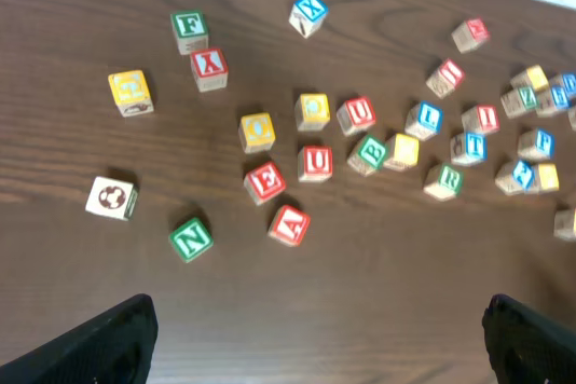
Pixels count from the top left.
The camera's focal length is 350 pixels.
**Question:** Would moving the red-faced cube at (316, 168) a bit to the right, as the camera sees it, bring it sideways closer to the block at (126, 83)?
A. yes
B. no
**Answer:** B

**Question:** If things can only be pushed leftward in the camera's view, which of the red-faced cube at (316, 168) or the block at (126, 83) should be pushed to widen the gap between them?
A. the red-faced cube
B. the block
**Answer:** B

